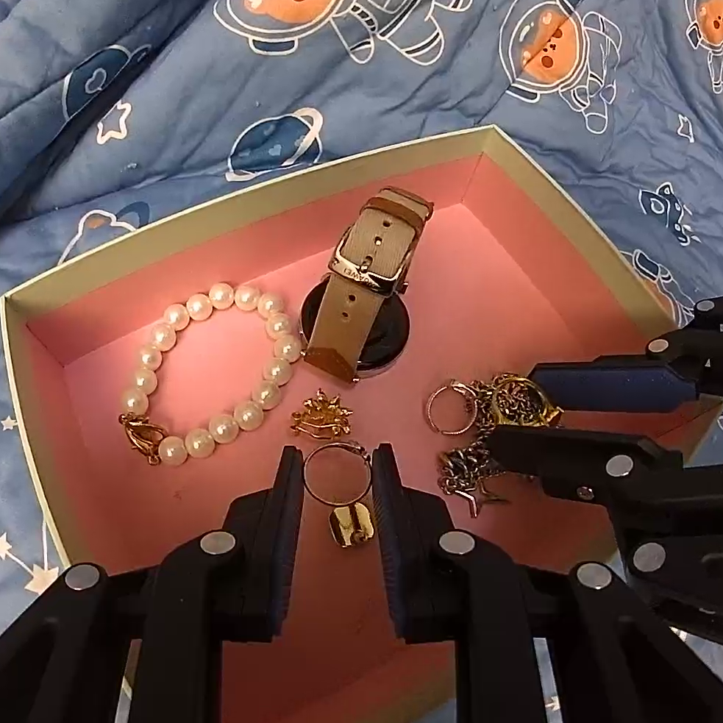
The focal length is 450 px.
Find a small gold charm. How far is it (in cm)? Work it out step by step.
Location: (323, 418)
Opposite edges: (295, 411), (349, 417)
Size in pixels = sqrt((349 - 295)^2 + (417 - 411)^2) = 54 px
Actual size ≈ 1.8 cm
Distance = focal length * actual size / size in pixels = 450 * 1.8 / 54 = 15.0 cm
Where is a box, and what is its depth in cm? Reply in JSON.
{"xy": [518, 282], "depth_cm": 19.2}
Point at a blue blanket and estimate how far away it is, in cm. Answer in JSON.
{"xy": [212, 20], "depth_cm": 15.5}
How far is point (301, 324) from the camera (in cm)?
16.2
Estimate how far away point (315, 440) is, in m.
0.15
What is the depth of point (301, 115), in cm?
19.6
